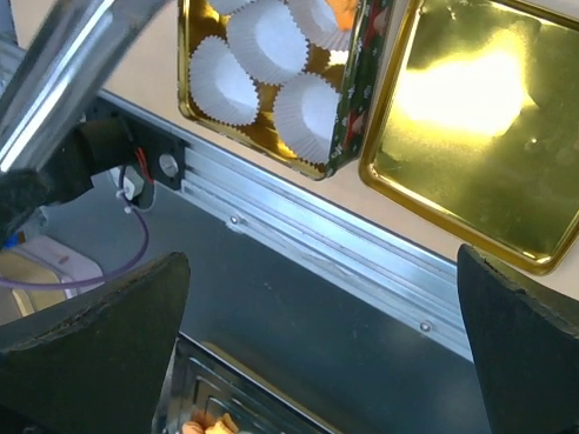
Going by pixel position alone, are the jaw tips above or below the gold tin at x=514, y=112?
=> The jaw tips appear below the gold tin at x=514, y=112 in the picture.
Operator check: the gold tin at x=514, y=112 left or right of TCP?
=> Right, I think.
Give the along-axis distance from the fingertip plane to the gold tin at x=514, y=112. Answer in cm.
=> Close to 17.4 cm.
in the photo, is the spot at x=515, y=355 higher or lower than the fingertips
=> The spot at x=515, y=355 is lower in the photo.
